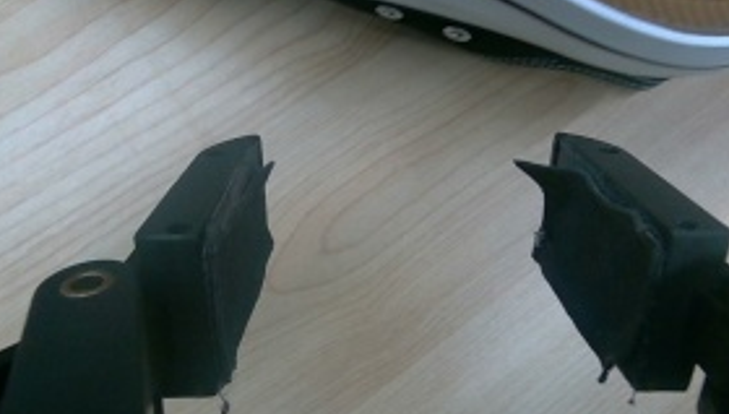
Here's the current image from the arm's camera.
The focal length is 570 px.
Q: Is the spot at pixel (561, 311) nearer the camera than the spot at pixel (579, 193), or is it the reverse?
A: The spot at pixel (579, 193)
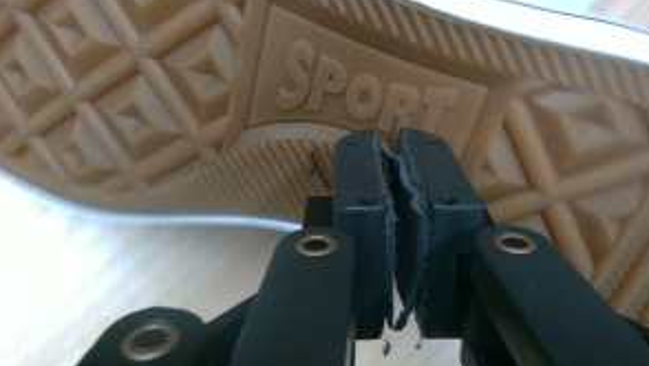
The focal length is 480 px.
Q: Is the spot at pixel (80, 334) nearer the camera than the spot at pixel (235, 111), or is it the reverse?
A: The spot at pixel (235, 111)
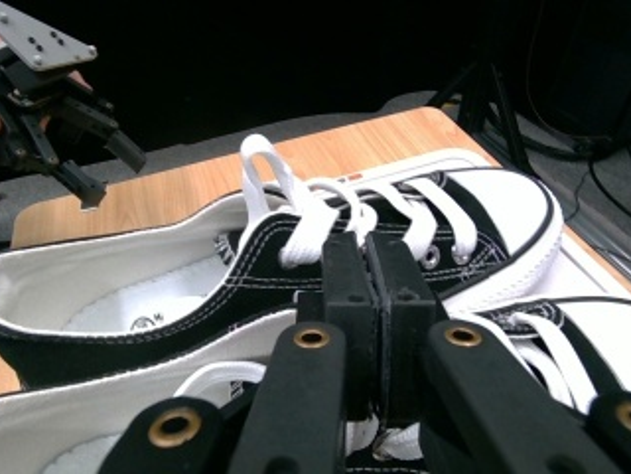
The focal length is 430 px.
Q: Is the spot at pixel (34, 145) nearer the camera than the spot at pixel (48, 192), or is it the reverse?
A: The spot at pixel (34, 145)
